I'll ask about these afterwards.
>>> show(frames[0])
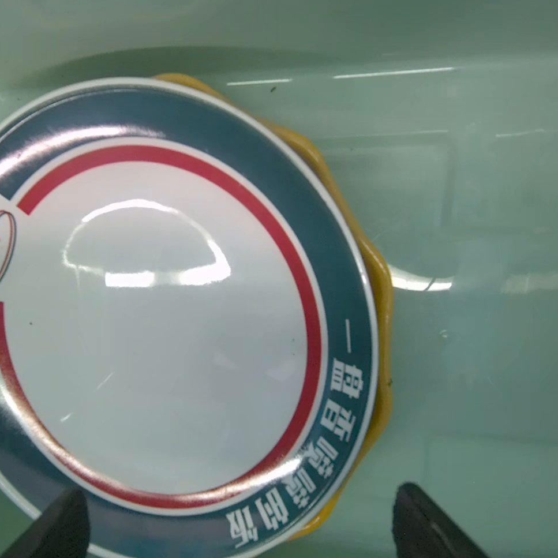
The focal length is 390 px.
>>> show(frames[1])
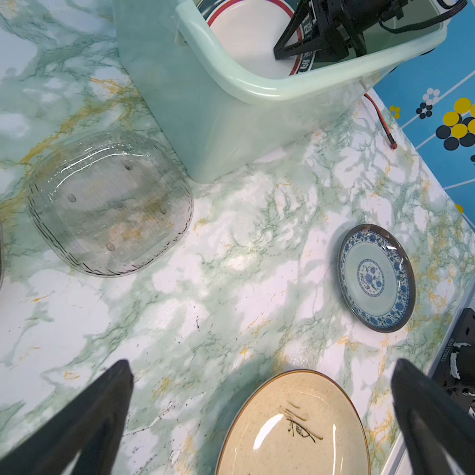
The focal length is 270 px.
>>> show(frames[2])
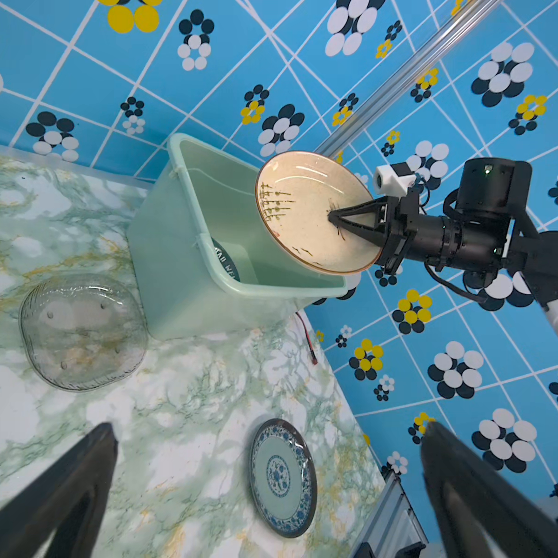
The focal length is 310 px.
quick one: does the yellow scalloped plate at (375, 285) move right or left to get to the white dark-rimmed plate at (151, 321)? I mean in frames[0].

left

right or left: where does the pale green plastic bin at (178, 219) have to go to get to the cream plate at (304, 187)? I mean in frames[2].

right

